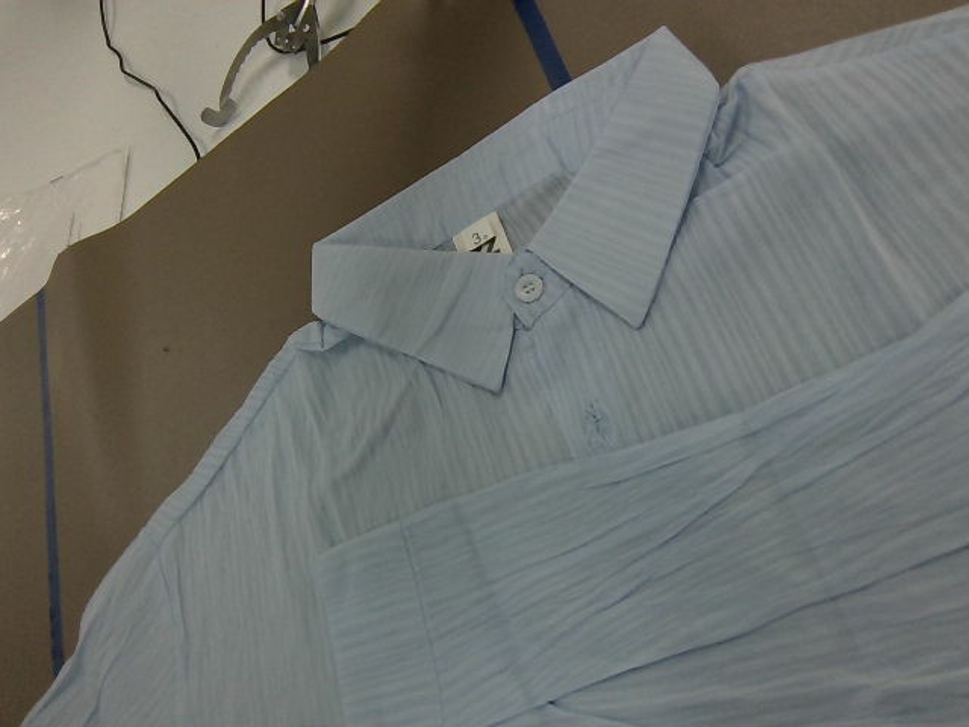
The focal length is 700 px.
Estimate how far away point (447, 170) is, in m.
0.349
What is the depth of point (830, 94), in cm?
26.3
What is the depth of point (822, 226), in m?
0.253
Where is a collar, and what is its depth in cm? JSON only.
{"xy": [624, 129], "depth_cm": 29.6}
